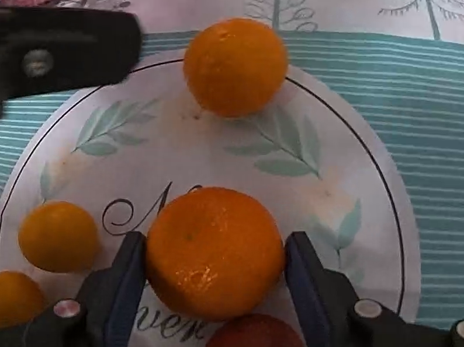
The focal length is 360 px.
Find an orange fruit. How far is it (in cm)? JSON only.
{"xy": [215, 255], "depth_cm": 9.8}
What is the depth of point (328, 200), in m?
0.130
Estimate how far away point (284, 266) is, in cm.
11.0
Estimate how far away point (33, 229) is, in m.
0.129
